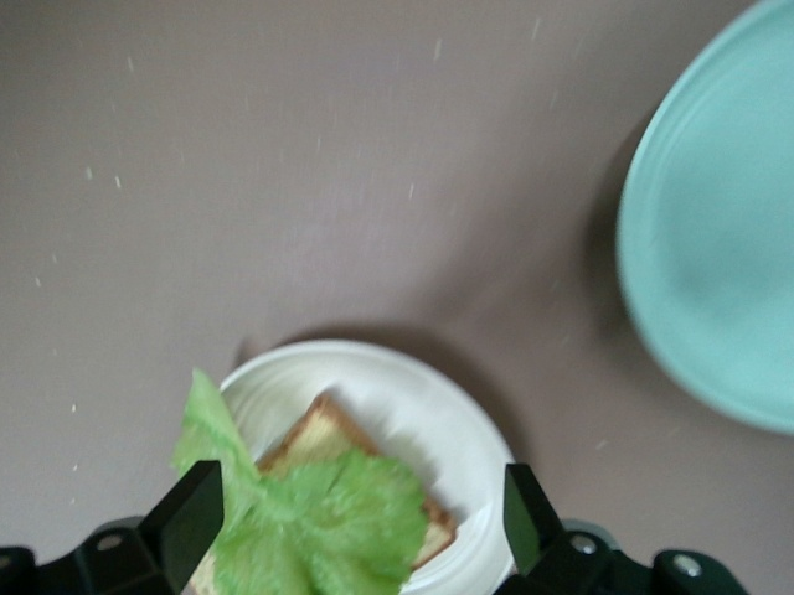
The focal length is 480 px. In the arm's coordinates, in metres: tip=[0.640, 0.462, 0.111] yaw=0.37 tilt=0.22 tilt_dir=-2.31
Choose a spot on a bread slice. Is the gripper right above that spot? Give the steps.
Bread slice: pixel (326, 433)
Where the gripper would land: (413, 373)
Error right in the image ~ -0.049 m
Error up in the image ~ -0.038 m
Image right, in the arm's axes = (cos(yaw), sin(yaw)) = (cos(0.37), sin(0.37)) = (0.932, 0.362)
Image up, in the arm's axes = (-sin(yaw), cos(yaw)) = (-0.362, 0.932)
Move = error right * image right + error up * image up = -0.049 * (0.932, 0.362) + (-0.038) * (-0.362, 0.932) = (-0.032, -0.053) m
New position = tip + move = (0.640, 0.462) + (-0.032, -0.053) = (0.608, 0.409) m
Length of the move = sqrt((-0.032)**2 + (-0.053)**2) = 0.062 m
Lined up (within 0.02 m)? 0.062 >= 0.02, so no
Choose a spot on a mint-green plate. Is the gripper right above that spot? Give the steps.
Mint-green plate: pixel (707, 207)
Where the gripper would land: (413, 373)
Error right in the image ~ 0.139 m
Error up in the image ~ 0.087 m
Image right, in the arm's axes = (cos(yaw), sin(yaw)) = (cos(0.37), sin(0.37)) = (0.932, 0.362)
Image up, in the arm's axes = (-sin(yaw), cos(yaw)) = (-0.362, 0.932)
Move = error right * image right + error up * image up = 0.139 * (0.932, 0.362) + 0.087 * (-0.362, 0.932) = (0.098, 0.131) m
New position = tip + move = (0.640, 0.462) + (0.098, 0.131) = (0.738, 0.593) m
Length of the move = sqrt(0.098**2 + 0.131**2) = 0.164 m
Lined up (within 0.02 m)? 0.164 >= 0.02, so no
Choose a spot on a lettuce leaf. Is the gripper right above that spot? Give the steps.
Lettuce leaf: pixel (338, 527)
Where the gripper would land: (413, 373)
Error right in the image ~ -0.040 m
Error up in the image ~ -0.085 m
Image right, in the arm's axes = (cos(yaw), sin(yaw)) = (cos(0.37), sin(0.37)) = (0.932, 0.362)
Image up, in the arm's axes = (-sin(yaw), cos(yaw)) = (-0.362, 0.932)
Move = error right * image right + error up * image up = -0.040 * (0.932, 0.362) + (-0.085) * (-0.362, 0.932) = (-0.007, -0.094) m
New position = tip + move = (0.640, 0.462) + (-0.007, -0.094) = (0.633, 0.368) m
Length of the move = sqrt((-0.007)**2 + (-0.094)**2) = 0.094 m
Lined up (within 0.02 m)? 0.094 >= 0.02, so no
